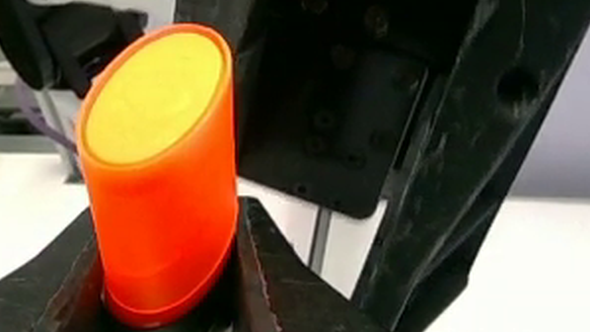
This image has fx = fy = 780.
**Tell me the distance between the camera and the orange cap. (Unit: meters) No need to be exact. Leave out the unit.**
0.09

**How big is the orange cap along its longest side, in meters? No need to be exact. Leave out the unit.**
0.04

